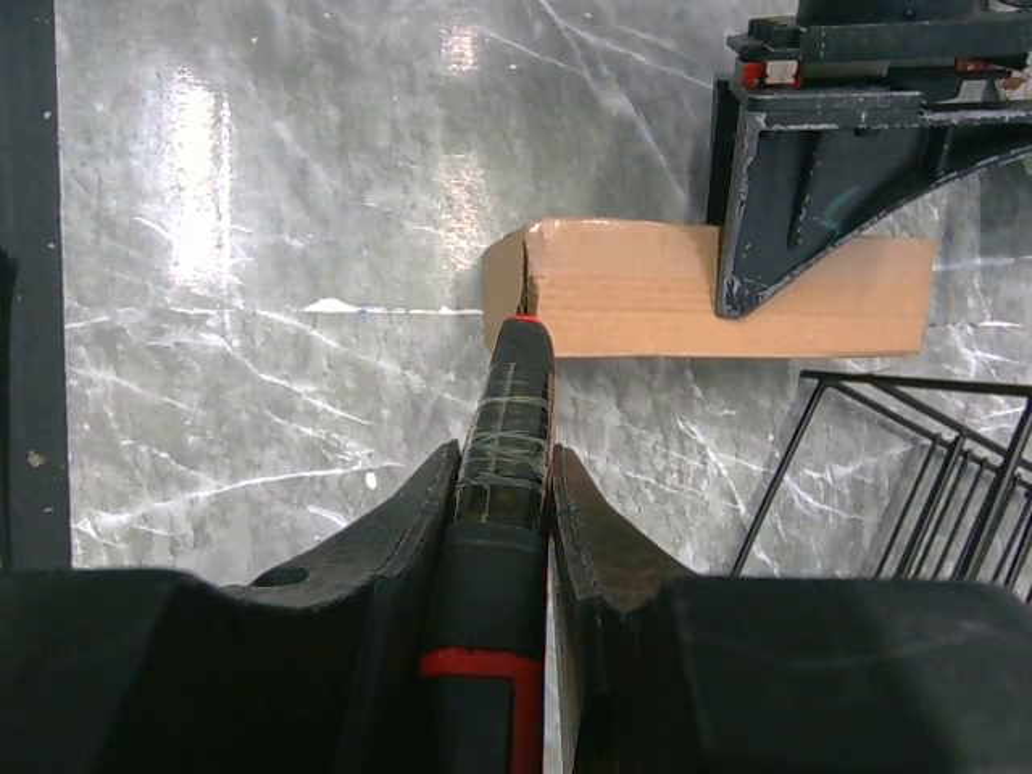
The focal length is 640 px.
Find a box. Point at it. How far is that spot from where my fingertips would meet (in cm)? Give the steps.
Where the fingertips would meet: pixel (505, 462), depth ~ 14.9 cm
Box: pixel (621, 289), depth ~ 23.8 cm
Forward = object depth - fingertip depth = 23.8 - 14.9 = 8.9 cm
Right of the fingertips ~ 4.0 cm
Down from the fingertips ~ -5.4 cm
Total distance = sqrt(forward**2 + right**2 + down**2) = sqrt(8.9**2 + 4.0**2 + (-5.4)**2) = 11.2 cm
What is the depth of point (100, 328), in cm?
28.4
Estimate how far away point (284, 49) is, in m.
0.29
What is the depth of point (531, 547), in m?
0.11
